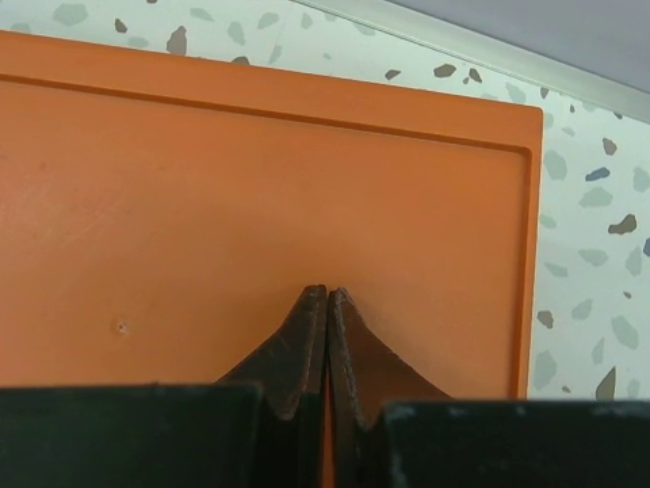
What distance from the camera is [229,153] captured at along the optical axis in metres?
0.156

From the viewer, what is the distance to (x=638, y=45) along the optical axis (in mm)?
314

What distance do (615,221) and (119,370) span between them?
11.35 inches

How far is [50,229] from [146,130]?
0.039 m

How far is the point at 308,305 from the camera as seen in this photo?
5.02 inches

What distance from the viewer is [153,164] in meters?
0.154

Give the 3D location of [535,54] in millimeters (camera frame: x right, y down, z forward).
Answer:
(134, -121, 334)

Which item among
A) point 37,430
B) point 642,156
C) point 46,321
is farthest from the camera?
point 642,156

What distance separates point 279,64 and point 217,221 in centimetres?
19.1

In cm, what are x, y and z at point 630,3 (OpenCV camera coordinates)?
(16.8, -13.2, 28.5)

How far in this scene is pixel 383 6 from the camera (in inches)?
13.03

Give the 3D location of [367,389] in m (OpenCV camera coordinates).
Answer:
(0.006, 0.021, 0.078)

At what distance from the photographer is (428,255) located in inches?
6.09

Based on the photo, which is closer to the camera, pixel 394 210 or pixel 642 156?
pixel 394 210

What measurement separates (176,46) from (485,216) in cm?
23.4

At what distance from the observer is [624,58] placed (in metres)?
0.328

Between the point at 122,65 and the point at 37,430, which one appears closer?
the point at 37,430

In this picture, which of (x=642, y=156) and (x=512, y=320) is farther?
(x=642, y=156)

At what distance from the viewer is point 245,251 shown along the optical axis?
15.3 cm

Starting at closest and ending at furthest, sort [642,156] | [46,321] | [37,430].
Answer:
[37,430] < [46,321] < [642,156]

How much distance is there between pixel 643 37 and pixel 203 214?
0.293m

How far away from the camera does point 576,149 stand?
0.319 metres
